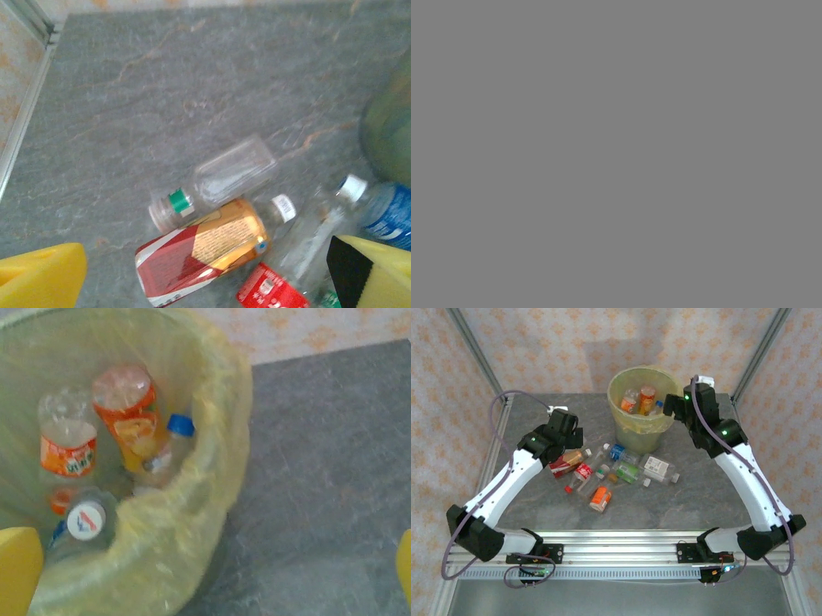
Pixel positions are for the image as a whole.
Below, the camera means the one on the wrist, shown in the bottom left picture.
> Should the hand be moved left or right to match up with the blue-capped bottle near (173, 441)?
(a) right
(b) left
b
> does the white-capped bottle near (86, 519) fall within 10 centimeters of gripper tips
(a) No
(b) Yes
a
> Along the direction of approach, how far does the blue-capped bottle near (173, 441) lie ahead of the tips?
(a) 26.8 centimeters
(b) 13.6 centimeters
a
